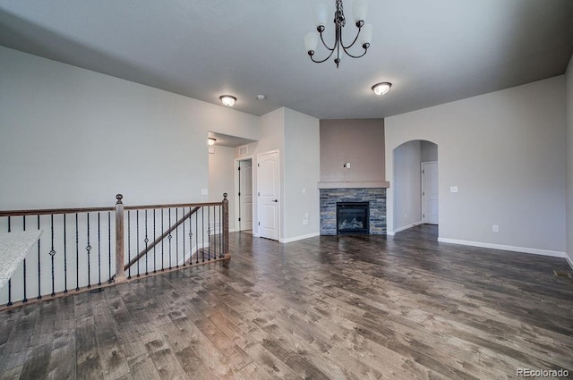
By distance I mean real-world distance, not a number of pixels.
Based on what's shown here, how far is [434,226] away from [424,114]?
12.3 feet

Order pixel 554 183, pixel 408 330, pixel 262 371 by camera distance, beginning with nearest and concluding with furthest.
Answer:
pixel 262 371 → pixel 408 330 → pixel 554 183

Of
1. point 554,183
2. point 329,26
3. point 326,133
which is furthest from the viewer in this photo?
point 326,133

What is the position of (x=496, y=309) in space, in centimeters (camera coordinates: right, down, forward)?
(207, 118, 229)

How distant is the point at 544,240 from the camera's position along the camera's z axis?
412 cm

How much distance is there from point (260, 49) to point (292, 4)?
0.85 m

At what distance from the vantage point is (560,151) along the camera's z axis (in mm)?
3969

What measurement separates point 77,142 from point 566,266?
751 cm

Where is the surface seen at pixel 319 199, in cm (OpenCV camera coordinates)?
(88, 27, 626)

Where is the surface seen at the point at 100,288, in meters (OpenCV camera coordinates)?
(-2.33, 1.23, 2.90)

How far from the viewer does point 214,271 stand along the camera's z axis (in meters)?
3.50

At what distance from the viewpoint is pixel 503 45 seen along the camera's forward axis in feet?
9.99

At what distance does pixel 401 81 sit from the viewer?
13.3 ft

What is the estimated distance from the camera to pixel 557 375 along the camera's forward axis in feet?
4.92

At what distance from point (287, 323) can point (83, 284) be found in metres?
3.22

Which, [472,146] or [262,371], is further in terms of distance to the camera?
[472,146]

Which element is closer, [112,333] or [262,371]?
[262,371]

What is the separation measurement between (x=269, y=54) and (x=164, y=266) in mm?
4007

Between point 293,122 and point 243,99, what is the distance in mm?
1318

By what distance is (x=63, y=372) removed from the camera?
1.57 meters

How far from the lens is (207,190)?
4.93 meters

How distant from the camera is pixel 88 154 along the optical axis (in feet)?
11.5
